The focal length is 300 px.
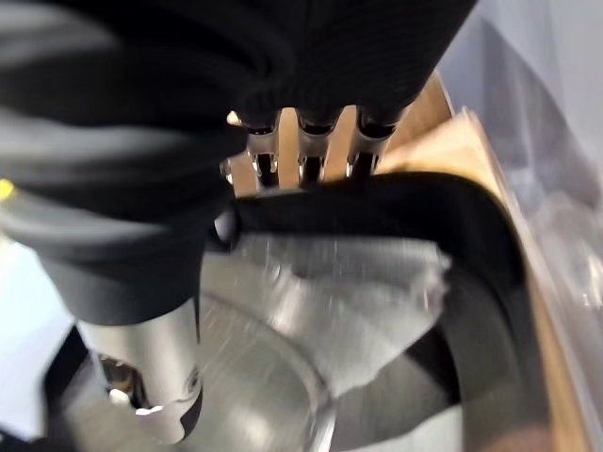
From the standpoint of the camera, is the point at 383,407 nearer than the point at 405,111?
No

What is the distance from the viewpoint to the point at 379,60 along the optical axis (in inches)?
2.70

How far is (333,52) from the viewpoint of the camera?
64mm

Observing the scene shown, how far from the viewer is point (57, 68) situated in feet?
0.12

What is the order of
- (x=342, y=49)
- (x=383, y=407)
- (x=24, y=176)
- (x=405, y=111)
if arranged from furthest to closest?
(x=383, y=407) > (x=405, y=111) > (x=342, y=49) > (x=24, y=176)

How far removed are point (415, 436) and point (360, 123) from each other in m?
0.13

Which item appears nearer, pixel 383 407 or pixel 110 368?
pixel 110 368

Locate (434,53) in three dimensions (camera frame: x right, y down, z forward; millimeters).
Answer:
(33, -42, 67)

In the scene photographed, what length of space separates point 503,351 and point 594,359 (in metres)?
0.06

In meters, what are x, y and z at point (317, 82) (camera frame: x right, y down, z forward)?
(0.007, -0.039, 0.073)

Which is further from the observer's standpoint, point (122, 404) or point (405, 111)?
point (405, 111)

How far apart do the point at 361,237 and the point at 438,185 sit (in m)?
0.04

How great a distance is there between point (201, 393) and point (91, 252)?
0.178 ft

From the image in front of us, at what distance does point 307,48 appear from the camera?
62 millimetres

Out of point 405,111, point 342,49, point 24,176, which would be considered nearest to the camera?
point 24,176

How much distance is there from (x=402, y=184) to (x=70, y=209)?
113mm

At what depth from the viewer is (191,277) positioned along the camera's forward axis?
0.07 m

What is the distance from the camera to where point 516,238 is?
0.12 metres

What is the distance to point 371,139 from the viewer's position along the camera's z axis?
118mm

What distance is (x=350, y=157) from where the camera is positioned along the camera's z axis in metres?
0.13

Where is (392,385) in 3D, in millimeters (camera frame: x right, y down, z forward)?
(47, 64, 132)

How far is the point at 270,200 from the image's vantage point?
14.2cm

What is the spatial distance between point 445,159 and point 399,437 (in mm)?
119
